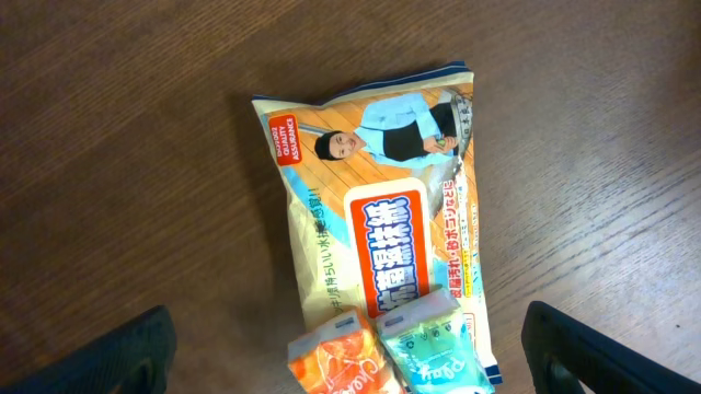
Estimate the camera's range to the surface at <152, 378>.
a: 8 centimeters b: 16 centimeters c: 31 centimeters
a

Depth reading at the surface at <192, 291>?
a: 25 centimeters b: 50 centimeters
a

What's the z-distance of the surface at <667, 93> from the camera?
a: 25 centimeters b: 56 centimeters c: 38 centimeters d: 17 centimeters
a

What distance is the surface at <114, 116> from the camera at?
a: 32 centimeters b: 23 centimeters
b

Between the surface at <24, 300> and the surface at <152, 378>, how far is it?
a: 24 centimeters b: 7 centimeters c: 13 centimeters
a

